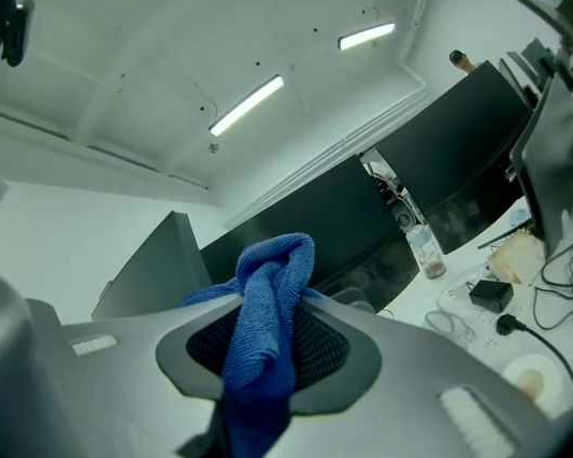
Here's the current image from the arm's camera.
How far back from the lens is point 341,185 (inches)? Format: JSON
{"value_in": 15.1}
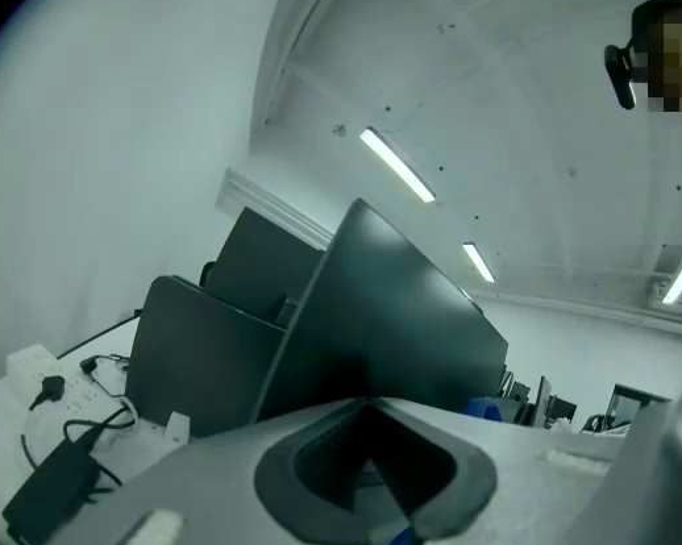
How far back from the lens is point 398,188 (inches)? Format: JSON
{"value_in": 125.8}
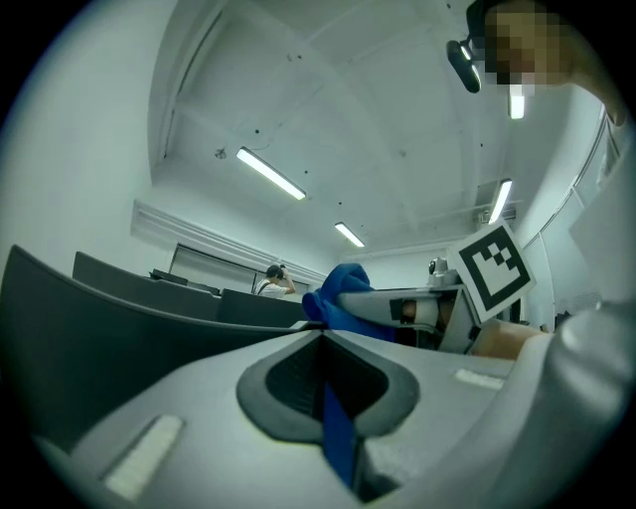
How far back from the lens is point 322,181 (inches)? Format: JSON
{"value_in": 107.2}
